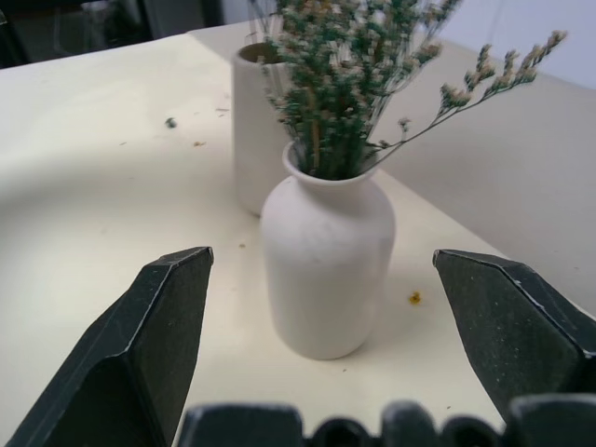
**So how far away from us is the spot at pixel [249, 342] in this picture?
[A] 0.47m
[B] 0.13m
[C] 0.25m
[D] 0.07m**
C

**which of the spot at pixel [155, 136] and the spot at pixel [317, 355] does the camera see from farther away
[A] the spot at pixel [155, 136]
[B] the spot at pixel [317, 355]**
A

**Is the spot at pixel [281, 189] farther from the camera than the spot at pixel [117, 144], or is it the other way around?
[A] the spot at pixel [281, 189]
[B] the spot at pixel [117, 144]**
B

